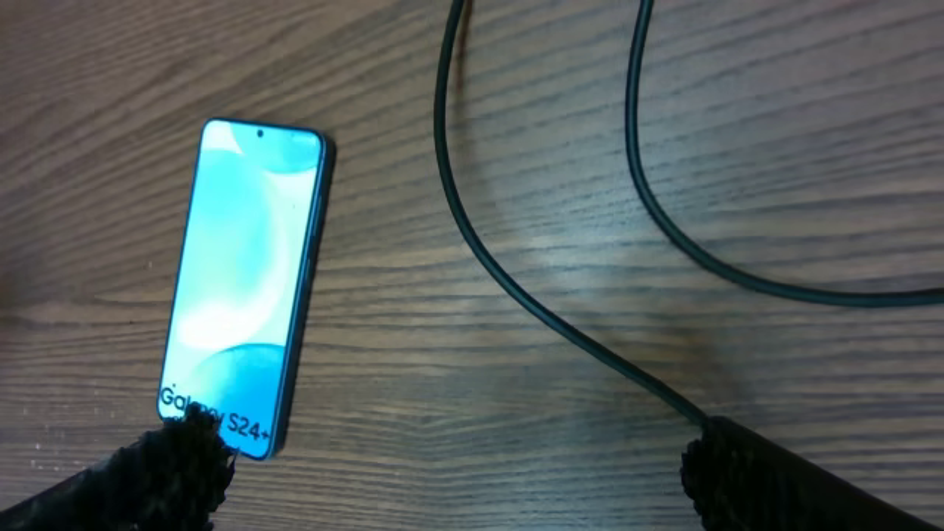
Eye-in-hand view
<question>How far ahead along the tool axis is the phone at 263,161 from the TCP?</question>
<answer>0.152 metres</answer>
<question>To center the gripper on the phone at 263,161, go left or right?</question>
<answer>left</answer>
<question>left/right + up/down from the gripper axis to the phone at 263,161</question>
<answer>left 0.097 metres; up 0.021 metres</answer>
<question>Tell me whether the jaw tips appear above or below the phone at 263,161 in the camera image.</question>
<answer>below</answer>
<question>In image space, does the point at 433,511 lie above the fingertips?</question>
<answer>no</answer>
